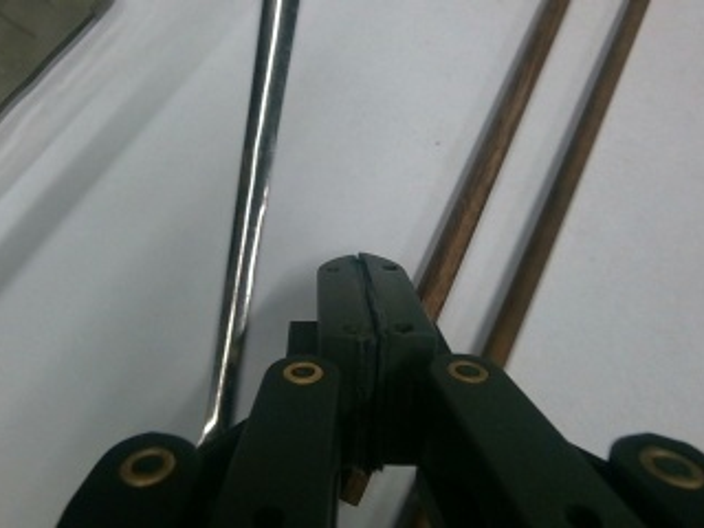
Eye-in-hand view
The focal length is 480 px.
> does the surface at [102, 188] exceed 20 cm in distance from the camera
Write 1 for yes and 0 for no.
0
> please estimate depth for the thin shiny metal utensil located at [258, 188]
Roughly 11.9 cm
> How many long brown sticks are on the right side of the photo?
There are two long brown sticks.
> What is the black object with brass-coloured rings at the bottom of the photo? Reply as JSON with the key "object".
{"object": "robot gripper"}
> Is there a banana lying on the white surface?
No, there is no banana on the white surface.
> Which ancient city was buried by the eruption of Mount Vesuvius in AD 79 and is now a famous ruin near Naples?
Pompeii
